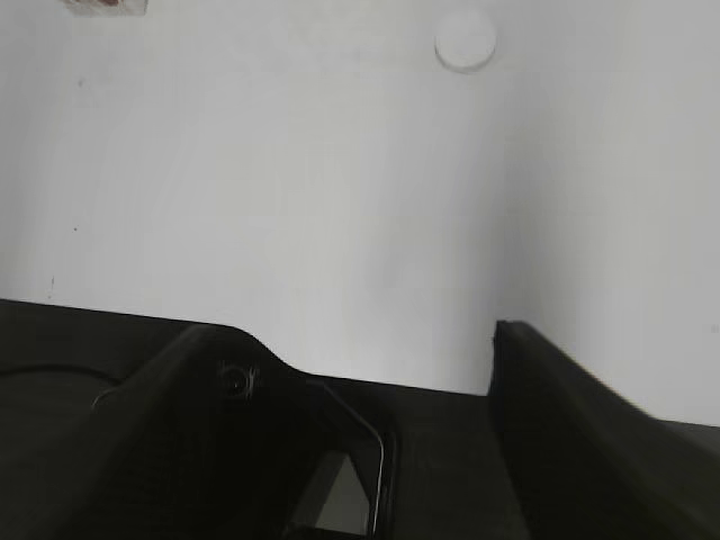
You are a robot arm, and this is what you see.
**Looking at the image, how far left or right of the fingertips is the cap near (466, 41)? In cm, please.**
right 7.8

**tcp to the cap near (466, 41) along the approach axis, how far
In cm, please. Number only.**
29.1

